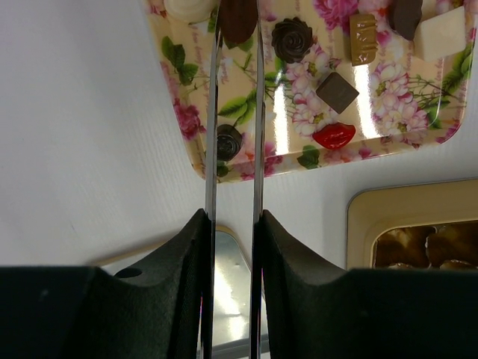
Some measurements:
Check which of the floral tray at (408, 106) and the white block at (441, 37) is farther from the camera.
the floral tray

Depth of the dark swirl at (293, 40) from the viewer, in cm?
around 19.4 cm

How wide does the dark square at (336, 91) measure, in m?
around 0.026 m

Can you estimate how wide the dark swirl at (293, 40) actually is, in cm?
around 2.7 cm

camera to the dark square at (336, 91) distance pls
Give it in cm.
around 20.7 cm

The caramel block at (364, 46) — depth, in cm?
around 19.3 cm

